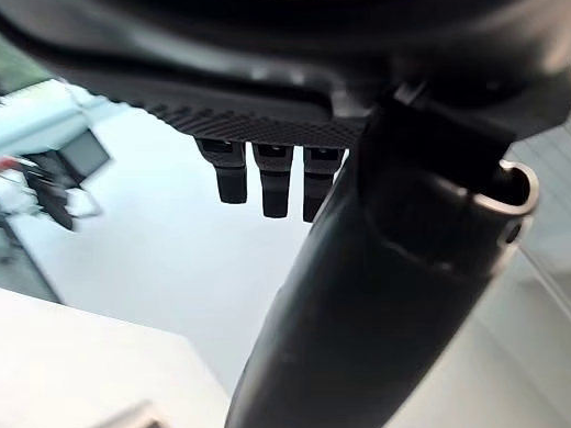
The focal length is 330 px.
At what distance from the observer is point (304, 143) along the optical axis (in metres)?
0.087

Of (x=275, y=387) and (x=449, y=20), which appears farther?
(x=275, y=387)

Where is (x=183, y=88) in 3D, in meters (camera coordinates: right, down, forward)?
(-0.018, -0.023, 0.064)

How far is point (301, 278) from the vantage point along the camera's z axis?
2.92 inches

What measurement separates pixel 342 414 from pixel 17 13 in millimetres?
97

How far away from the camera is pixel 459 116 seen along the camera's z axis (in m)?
0.057

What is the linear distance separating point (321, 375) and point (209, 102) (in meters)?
0.063

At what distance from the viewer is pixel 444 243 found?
0.057 meters

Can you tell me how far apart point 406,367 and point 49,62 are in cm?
8.9

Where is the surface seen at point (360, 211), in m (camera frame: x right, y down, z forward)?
(0.014, 0.000, 0.062)

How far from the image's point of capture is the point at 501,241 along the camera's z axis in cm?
5.6

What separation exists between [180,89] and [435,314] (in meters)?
0.065

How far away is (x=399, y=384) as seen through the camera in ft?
0.233

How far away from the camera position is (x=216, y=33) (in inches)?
2.13

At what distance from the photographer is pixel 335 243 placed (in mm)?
66

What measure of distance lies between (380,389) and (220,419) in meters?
0.704

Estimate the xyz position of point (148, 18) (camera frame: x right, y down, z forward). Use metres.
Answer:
(-0.020, -0.030, 0.054)

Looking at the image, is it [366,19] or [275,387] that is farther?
[275,387]

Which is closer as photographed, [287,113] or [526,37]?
[526,37]

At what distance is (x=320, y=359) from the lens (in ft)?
0.239
